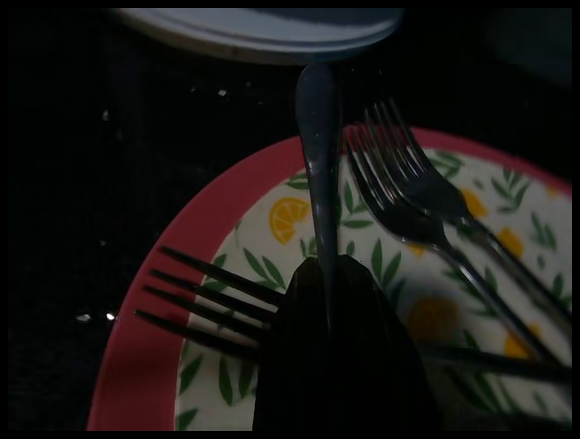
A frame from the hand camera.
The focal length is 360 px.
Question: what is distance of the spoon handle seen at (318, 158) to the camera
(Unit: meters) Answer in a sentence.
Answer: The spoon handle seen at (318, 158) has a depth from the camera of 0.134 m.

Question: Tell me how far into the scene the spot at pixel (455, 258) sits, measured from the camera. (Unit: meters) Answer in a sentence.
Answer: The spot at pixel (455, 258) has a depth from the camera of 0.127 m.

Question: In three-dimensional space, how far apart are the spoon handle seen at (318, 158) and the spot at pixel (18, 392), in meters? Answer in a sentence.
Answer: The direct distance between the spoon handle seen at (318, 158) and the spot at pixel (18, 392) works out to 0.115 m.

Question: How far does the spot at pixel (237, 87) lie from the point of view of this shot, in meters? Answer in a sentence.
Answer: The estimated depth of the spot at pixel (237, 87) from the camera is 0.183 m.

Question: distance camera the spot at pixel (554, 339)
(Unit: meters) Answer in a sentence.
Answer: Judging by eye, the spot at pixel (554, 339) is 0.121 m from the camera.

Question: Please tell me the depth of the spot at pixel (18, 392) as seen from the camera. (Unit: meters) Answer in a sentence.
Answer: Relative to the camera, the spot at pixel (18, 392) sits at a depth of 0.095 m.

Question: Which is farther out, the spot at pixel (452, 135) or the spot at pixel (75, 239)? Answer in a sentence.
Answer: Of the spot at pixel (452, 135) and the spot at pixel (75, 239), the one farther from the camera is the spot at pixel (452, 135).

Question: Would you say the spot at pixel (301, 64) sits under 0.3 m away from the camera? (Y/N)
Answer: Y

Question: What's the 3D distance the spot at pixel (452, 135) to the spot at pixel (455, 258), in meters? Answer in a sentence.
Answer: The 3D distance between the spot at pixel (452, 135) and the spot at pixel (455, 258) comes to 0.092 m.

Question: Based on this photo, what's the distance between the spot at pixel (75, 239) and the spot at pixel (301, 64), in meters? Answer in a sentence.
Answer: The 3D distance between the spot at pixel (75, 239) and the spot at pixel (301, 64) comes to 0.145 m.

